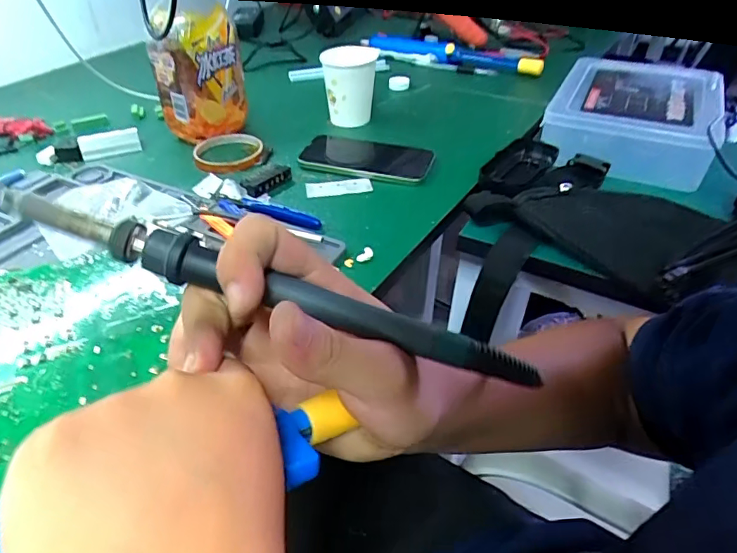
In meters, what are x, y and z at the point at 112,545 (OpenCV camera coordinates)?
(-0.066, 0.070, 0.126)

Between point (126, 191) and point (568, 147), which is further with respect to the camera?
point (568, 147)

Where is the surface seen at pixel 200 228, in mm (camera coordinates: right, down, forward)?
(-159, -45, 464)

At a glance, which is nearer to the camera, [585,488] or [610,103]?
[585,488]

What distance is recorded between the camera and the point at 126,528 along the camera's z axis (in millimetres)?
129

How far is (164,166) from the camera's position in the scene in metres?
0.609

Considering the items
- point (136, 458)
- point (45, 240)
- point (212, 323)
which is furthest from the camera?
point (45, 240)

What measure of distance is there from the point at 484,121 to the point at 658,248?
0.376 metres

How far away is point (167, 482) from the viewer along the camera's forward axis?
13.6cm

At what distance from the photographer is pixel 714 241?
0.473 m

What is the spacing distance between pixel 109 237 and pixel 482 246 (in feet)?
1.188

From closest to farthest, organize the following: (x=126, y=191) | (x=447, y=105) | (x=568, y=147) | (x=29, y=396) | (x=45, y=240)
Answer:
(x=29, y=396) → (x=45, y=240) → (x=126, y=191) → (x=568, y=147) → (x=447, y=105)

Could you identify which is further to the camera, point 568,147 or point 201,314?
point 568,147

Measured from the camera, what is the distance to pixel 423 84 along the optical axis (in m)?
0.799

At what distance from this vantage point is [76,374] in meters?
0.294

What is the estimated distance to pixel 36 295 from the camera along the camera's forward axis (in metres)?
0.341

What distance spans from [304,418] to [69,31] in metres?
1.061

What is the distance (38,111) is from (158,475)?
2.563 feet

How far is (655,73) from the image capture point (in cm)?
65.8

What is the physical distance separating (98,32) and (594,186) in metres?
0.897

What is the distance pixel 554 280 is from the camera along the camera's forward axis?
47.0cm

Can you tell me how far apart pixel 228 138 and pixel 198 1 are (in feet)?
0.504

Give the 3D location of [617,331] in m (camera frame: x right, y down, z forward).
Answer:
(0.177, 0.040, 0.381)
